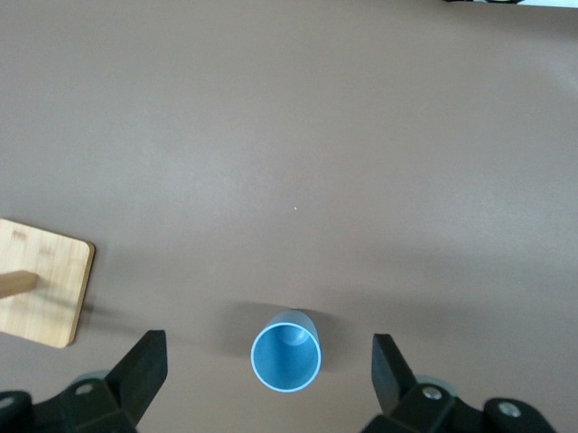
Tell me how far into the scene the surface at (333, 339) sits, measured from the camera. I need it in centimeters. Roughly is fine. The surface at (333, 339) appears at a camera distance of 49 cm.
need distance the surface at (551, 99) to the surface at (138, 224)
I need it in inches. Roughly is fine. The vector from the surface at (551, 99) to the surface at (138, 224) has a length of 24 in.
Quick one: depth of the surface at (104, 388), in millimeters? Measured from the camera, the surface at (104, 388) is 109 mm away.
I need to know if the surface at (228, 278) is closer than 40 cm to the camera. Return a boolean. False
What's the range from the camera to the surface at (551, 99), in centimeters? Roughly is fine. Along the camera's viewing axis, the surface at (551, 99) is 47 cm out.
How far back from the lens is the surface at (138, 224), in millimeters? The distance between the lens and the surface at (138, 224) is 506 mm.
